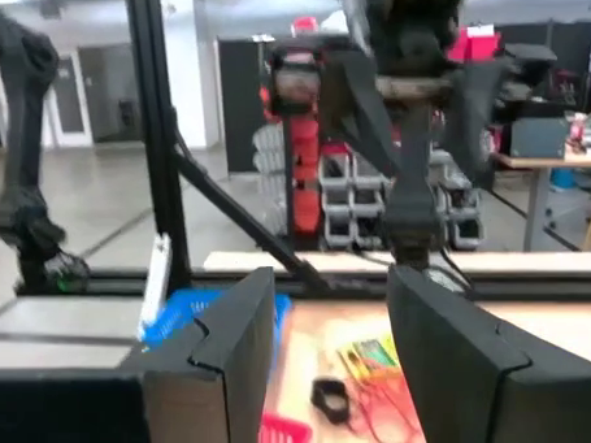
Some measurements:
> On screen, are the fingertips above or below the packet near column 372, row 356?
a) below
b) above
b) above
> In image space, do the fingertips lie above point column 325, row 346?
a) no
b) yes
b) yes
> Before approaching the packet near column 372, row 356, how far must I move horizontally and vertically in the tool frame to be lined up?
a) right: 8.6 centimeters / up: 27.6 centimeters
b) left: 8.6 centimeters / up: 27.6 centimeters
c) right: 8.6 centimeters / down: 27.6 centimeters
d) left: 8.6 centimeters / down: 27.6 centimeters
c) right: 8.6 centimeters / down: 27.6 centimeters
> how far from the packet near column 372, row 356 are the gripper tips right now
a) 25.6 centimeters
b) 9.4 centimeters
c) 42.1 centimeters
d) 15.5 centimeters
c) 42.1 centimeters
